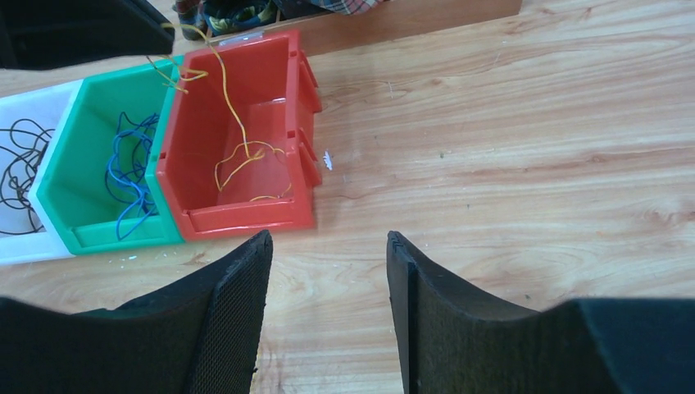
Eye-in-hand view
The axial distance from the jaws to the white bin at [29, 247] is 10cm.
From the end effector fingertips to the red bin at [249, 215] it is 16cm.
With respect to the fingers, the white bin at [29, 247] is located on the left.
